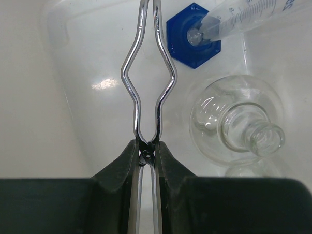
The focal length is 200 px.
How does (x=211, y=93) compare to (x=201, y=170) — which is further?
(x=201, y=170)

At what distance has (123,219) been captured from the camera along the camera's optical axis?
0.199 feet

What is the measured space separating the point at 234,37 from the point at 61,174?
8.93 inches

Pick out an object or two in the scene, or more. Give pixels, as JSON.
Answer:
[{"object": "small clear glass flask", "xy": [236, 124]}]

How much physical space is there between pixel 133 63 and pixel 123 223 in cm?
16.0

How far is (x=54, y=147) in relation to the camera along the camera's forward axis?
20.9 cm

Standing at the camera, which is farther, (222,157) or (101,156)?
(101,156)

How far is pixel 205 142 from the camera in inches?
6.49

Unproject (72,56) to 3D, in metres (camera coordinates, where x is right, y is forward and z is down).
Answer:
(-0.079, 0.193, -0.058)

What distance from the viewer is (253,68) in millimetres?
200

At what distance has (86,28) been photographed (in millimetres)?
189

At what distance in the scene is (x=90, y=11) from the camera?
7.34 inches

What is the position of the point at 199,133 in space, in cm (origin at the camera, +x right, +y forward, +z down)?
(3.5, 16.6, 1.3)

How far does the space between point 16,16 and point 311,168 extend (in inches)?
11.16

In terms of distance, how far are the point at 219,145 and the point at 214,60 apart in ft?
0.290

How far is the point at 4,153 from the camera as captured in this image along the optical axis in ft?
0.675

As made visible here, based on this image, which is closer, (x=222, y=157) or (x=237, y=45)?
(x=222, y=157)

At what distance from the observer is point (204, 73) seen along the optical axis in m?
0.204
